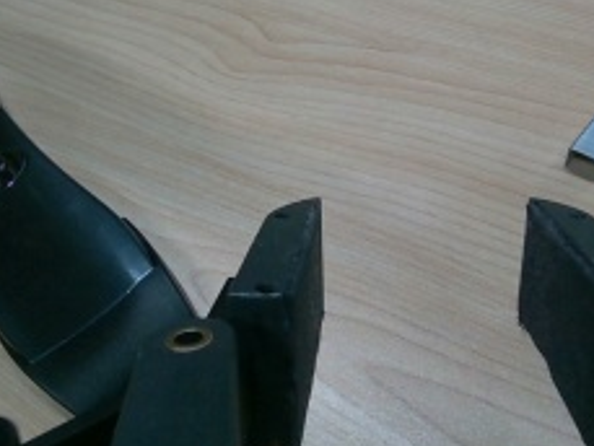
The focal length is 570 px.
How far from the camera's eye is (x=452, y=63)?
0.760ft

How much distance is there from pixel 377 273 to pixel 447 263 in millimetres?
23

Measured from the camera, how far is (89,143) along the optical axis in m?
0.245

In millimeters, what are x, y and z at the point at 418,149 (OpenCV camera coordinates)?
(46, -28, 207)

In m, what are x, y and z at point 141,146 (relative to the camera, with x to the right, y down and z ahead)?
(-0.062, -0.031, 0.238)

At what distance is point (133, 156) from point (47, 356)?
0.300ft

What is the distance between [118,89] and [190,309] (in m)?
0.130

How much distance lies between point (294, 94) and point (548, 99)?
0.104m

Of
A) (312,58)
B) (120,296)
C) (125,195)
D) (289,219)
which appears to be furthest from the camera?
(312,58)

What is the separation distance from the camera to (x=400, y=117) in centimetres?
21.8

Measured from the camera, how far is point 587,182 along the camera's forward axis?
0.182 meters

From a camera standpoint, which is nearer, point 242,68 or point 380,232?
point 380,232

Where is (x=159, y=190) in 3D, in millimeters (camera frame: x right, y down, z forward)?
(-51, -12, 221)

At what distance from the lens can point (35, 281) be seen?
0.185m

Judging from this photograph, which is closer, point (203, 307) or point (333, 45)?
point (203, 307)

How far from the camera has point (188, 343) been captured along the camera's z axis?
0.071 meters

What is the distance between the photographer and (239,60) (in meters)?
0.260

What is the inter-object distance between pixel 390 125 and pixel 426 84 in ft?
0.093

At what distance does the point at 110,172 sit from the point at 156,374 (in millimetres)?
181

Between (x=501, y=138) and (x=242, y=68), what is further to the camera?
(x=242, y=68)

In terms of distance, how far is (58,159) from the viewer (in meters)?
0.243

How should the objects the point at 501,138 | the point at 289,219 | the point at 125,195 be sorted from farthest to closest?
the point at 125,195
the point at 501,138
the point at 289,219

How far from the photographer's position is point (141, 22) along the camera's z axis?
0.973ft
